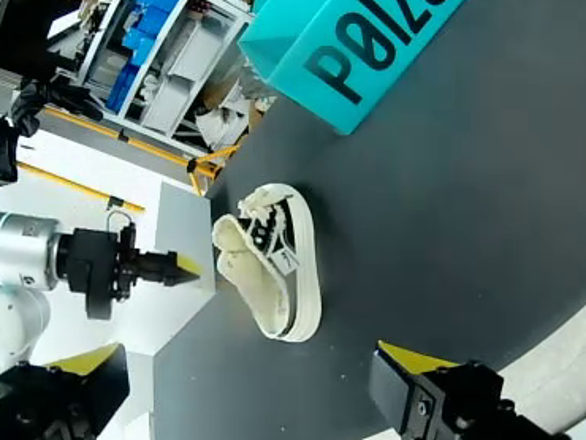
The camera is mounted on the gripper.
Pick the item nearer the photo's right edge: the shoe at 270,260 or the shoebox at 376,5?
the shoebox
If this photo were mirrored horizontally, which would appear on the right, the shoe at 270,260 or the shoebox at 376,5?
the shoe
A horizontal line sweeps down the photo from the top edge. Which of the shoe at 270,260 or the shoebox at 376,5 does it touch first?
the shoebox
